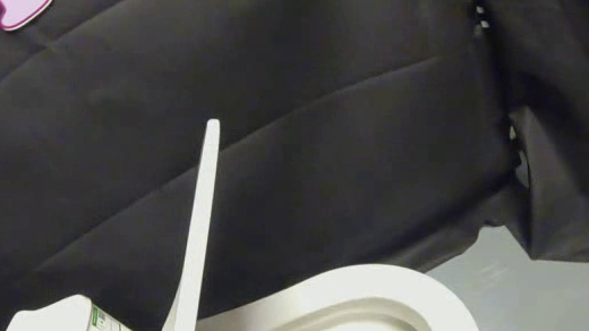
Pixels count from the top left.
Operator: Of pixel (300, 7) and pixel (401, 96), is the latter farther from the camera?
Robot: Yes.
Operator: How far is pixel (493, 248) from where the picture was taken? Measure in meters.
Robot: 0.951 meters.
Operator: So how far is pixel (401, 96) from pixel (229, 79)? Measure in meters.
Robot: 0.374 meters.
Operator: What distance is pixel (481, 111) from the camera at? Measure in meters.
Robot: 0.880 meters.
